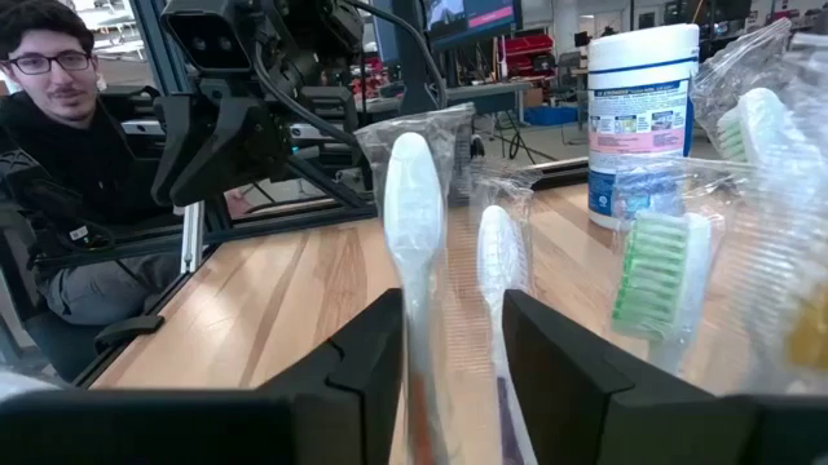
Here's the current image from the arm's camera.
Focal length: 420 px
Input: If this photo were rotated 90 degrees clockwise, would the white canister near column 642, row 60 end up nearer the top or bottom?
Output: Bottom.
Input: Sliding the white canister near column 642, row 60 toward the toothbrush near column 501, row 252? Push it right or left, as the camera sees it?
Output: Left.
Input: Moving at the same steady speed straight from the camera, which could the gripper reach last, the white canister near column 642, row 60 or the toothbrush near column 501, row 252?
Output: The white canister.
Input: Suppose a radar at the camera lens pinged once. Would the echo off the toothbrush near column 501, row 252 arrive before the echo off the white canister near column 642, row 60?
Output: Yes.
